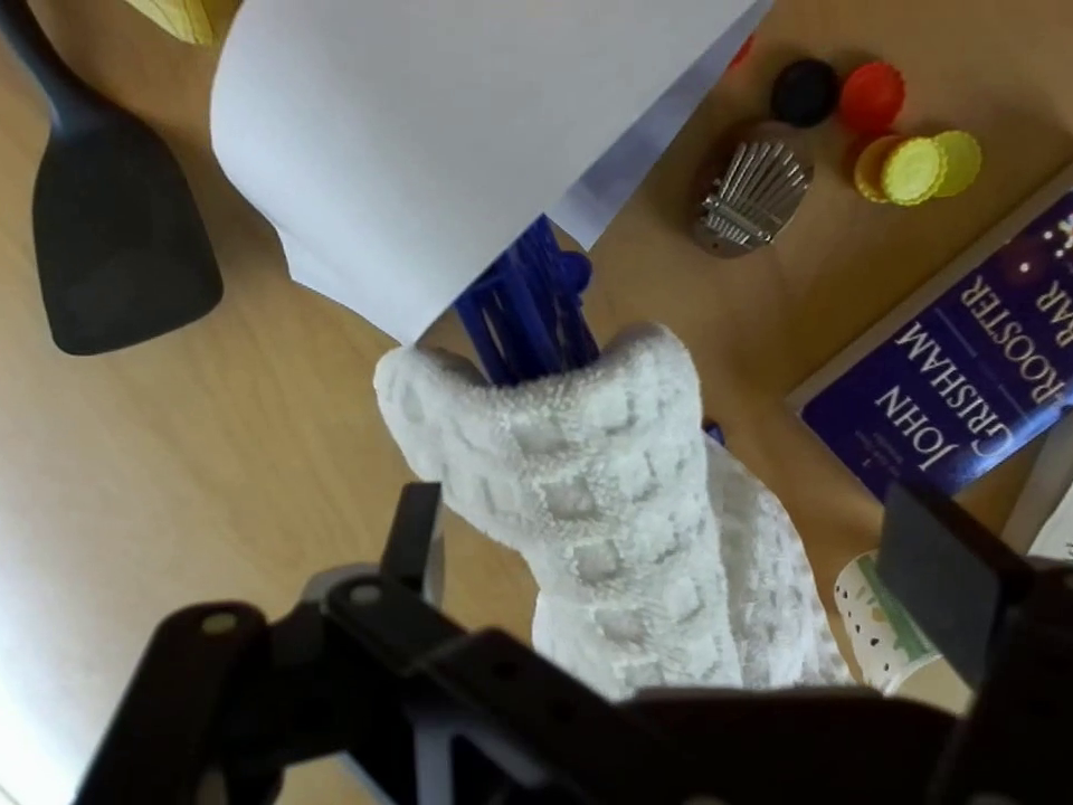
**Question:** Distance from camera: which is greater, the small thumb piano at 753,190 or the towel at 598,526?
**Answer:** The small thumb piano is further.

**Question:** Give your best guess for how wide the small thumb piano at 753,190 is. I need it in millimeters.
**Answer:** About 41 mm.

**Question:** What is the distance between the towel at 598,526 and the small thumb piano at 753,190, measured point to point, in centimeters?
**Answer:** 24.8 cm or so.

